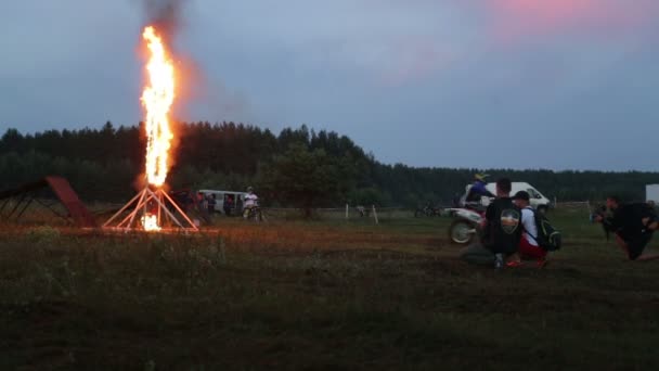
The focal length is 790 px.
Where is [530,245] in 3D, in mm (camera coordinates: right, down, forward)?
(3010, 901, 11812)

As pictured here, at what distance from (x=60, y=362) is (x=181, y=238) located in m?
9.26

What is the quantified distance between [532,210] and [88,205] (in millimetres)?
44525

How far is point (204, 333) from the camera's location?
6.28 meters

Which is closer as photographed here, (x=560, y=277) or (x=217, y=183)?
(x=560, y=277)

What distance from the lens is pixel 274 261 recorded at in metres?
12.0

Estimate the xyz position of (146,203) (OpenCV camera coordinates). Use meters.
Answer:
(-5.05, 0.49, 21.83)

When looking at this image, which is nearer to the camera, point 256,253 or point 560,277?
point 560,277

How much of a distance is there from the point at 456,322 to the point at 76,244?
9.12 metres

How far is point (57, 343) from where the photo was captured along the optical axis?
19.7 feet

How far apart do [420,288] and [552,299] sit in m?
1.56

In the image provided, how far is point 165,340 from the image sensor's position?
6.09m

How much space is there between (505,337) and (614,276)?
219 inches

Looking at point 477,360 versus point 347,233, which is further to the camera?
point 347,233

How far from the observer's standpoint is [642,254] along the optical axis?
14008 millimetres

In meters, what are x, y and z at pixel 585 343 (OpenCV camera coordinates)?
(1.99, 1.22, 6.12)

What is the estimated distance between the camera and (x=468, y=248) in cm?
1223

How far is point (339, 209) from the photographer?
185ft

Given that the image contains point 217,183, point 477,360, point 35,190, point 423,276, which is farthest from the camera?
point 217,183

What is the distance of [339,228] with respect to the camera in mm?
27547

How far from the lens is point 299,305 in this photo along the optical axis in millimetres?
7344

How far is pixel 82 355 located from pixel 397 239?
50.4 feet

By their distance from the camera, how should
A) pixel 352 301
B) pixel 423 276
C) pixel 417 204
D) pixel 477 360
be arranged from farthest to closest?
pixel 417 204, pixel 423 276, pixel 352 301, pixel 477 360
